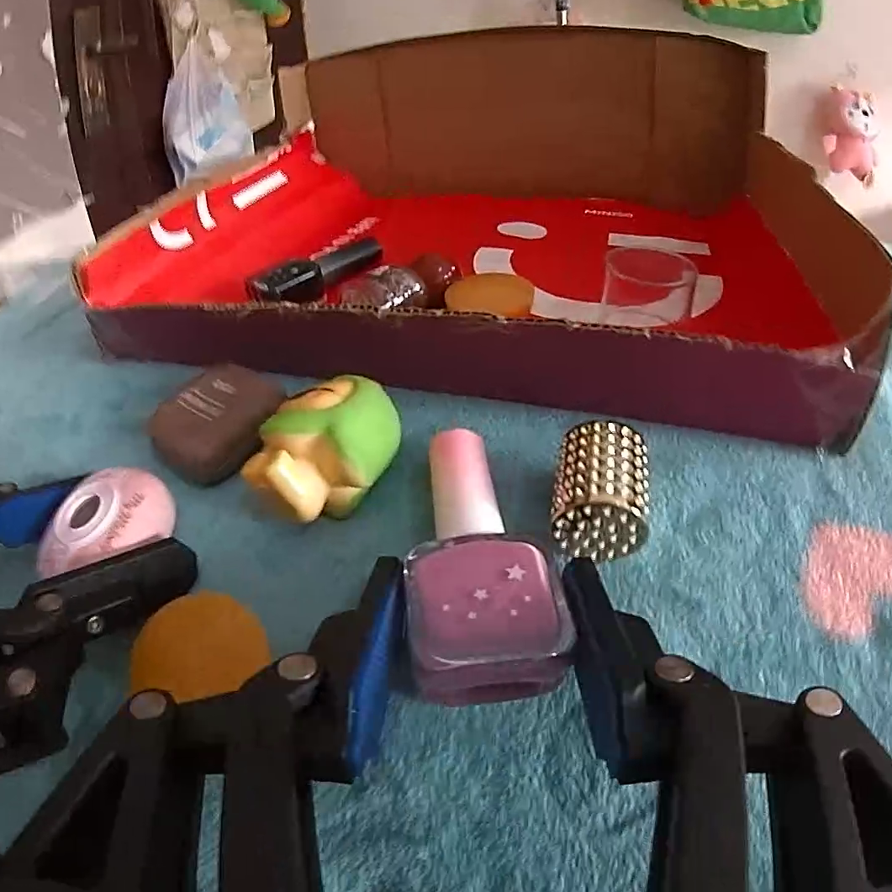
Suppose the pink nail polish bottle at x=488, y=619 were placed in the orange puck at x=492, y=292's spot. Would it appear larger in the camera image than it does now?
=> no
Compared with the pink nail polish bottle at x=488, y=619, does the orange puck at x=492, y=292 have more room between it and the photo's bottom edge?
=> yes
